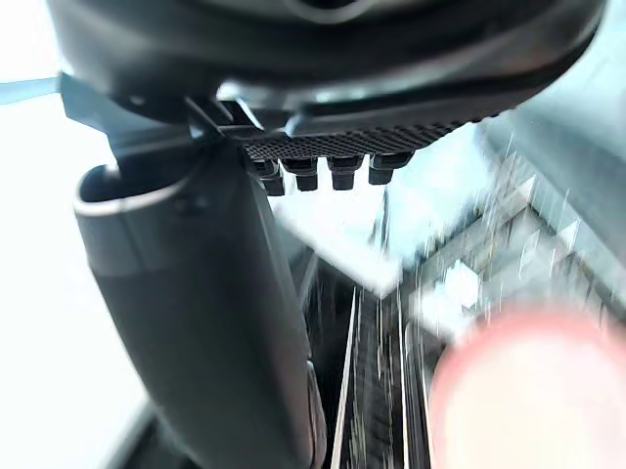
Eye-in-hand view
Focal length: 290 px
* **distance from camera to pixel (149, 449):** 9.9 in
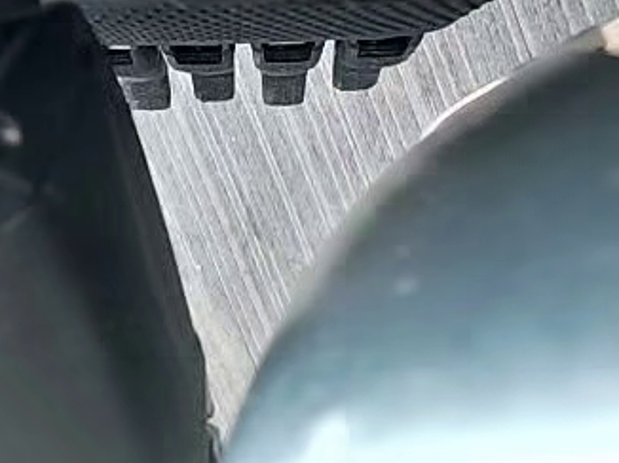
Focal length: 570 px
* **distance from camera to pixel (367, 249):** 3.3 in
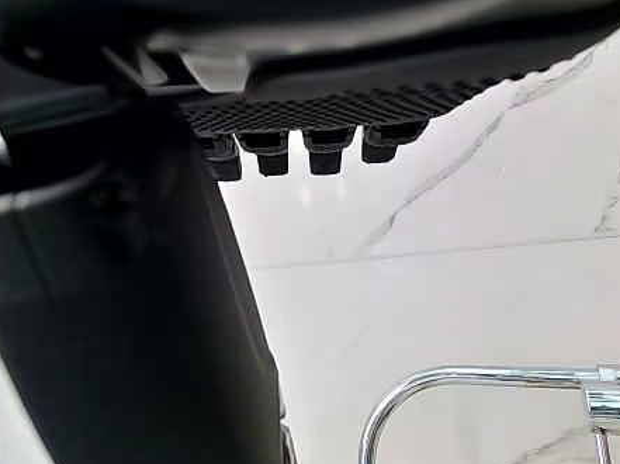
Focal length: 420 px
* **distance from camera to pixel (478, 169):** 19.9 in
